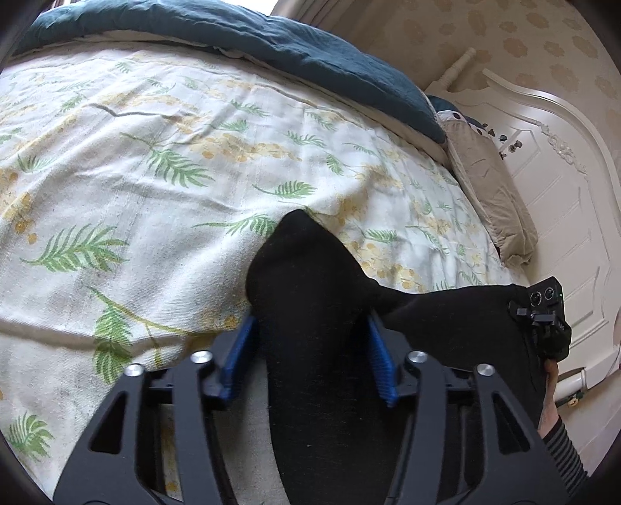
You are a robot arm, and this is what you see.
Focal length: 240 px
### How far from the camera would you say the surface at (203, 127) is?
173 millimetres.

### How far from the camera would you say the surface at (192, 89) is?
202 millimetres.

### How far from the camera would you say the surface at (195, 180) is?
141 millimetres.

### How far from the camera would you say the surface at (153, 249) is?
102 millimetres.

